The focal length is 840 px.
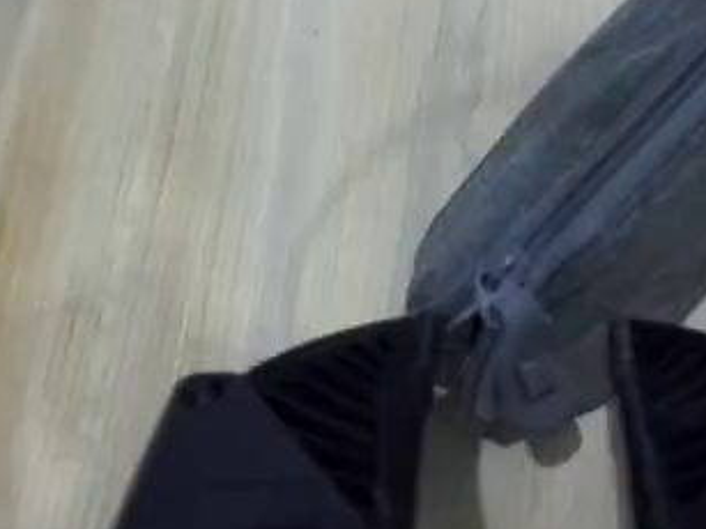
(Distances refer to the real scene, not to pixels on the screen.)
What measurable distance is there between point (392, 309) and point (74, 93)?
0.15 metres

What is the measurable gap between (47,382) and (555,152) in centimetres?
20.1

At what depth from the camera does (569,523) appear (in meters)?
0.26

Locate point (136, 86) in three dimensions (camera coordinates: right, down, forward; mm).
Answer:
(-79, -67, 335)

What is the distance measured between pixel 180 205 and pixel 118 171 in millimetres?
28

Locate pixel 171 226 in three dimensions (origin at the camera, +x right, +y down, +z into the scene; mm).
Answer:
(-63, -14, 318)

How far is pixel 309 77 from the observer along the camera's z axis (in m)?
0.32

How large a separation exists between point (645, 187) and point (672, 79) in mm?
28

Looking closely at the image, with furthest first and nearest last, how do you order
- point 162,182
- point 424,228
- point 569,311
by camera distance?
1. point 162,182
2. point 424,228
3. point 569,311

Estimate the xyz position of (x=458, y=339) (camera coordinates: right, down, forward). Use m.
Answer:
(0.027, 0.019, 0.216)

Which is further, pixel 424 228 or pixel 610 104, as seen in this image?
pixel 424 228

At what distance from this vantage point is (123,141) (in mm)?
331

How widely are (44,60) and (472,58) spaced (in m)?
0.16

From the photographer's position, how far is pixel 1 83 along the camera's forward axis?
0.35 metres

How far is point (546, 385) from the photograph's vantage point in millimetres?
219

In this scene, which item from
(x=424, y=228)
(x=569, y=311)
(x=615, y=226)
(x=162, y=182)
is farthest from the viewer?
(x=162, y=182)

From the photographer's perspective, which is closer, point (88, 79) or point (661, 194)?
point (661, 194)

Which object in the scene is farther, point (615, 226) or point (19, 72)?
point (19, 72)

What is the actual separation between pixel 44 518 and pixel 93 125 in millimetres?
140

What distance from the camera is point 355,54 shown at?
12.46 inches

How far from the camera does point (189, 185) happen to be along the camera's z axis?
1.049 feet

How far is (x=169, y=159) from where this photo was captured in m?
0.33

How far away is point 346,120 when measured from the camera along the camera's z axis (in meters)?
0.31
